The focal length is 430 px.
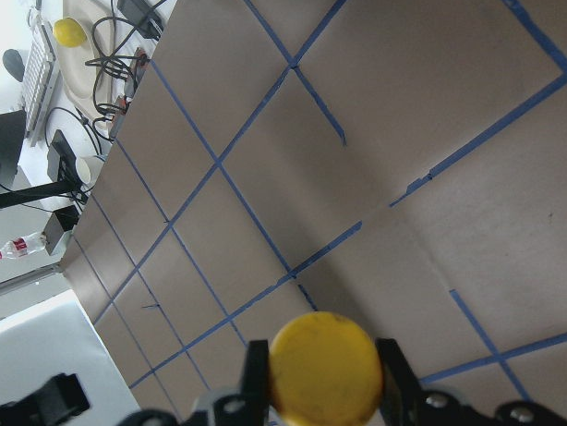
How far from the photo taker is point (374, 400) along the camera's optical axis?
0.364 ft

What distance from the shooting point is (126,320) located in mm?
1244

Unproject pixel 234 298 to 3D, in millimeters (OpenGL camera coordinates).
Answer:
(-100, -173, -876)

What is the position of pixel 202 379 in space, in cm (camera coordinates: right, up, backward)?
(-20.1, -41.3, -107.2)

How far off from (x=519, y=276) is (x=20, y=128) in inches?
46.50

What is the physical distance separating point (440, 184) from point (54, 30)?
0.981 m

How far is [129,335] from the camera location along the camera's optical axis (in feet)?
4.163

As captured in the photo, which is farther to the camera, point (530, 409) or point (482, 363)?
point (482, 363)

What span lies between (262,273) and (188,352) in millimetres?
415

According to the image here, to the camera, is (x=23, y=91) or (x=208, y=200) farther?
(x=23, y=91)

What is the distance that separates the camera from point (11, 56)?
1.354 metres

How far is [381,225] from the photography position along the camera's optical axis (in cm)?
59.6

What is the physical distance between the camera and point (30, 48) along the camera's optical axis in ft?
3.956

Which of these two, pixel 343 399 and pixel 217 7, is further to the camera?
pixel 217 7

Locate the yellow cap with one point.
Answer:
(325, 370)

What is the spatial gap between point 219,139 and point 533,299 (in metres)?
0.531

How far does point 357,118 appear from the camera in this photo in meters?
0.567

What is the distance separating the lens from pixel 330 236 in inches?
26.08
